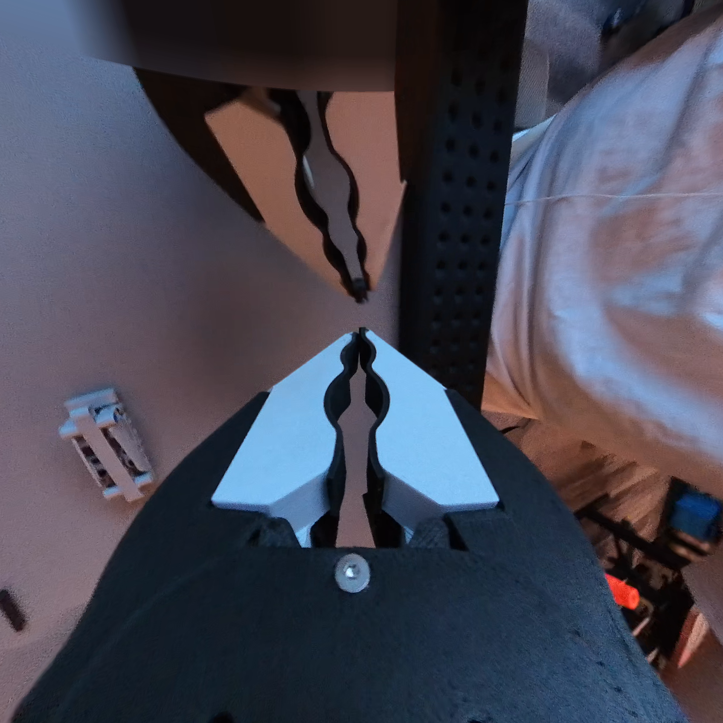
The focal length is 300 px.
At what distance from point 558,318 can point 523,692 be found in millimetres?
290

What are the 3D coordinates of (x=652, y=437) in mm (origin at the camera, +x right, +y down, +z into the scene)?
(237, 62, 247)

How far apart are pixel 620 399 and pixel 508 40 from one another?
290mm

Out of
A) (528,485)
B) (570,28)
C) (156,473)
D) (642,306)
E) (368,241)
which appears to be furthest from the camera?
(570,28)

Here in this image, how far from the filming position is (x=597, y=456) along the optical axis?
207.6 cm

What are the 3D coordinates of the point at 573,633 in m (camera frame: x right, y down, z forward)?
(0.030, 0.039, 0.043)

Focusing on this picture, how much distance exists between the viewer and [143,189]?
16.9cm

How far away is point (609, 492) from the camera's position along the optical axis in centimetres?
231.4

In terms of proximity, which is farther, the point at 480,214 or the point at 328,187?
the point at 480,214

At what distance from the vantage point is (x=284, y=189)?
0.399ft

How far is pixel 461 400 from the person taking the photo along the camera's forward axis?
9.2 cm

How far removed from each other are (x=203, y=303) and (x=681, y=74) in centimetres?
35.6

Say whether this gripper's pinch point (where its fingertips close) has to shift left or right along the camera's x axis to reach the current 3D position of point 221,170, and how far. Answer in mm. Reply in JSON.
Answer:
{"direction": "left", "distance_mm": 53}

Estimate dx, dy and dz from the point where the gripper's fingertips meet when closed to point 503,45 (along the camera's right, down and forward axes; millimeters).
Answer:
(106, -219, 71)

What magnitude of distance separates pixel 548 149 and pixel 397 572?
1.178 ft

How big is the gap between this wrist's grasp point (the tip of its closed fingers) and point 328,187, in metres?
0.13

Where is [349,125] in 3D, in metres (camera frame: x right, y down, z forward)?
(-0.004, -0.083, 0.107)

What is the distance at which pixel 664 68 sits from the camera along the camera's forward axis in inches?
8.44

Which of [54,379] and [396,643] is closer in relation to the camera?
[396,643]

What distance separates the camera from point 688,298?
21.0 centimetres

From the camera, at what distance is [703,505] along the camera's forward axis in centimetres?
278.9

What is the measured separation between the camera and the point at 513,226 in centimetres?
28.3

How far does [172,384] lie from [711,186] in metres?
0.37

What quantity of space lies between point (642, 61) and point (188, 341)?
0.40 m

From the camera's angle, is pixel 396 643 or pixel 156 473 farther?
pixel 156 473

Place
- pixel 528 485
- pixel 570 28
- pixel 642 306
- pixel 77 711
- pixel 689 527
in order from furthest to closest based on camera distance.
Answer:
pixel 689 527
pixel 570 28
pixel 642 306
pixel 528 485
pixel 77 711

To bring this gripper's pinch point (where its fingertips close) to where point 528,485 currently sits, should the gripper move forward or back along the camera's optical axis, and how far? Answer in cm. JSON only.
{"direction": "back", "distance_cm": 8.5}
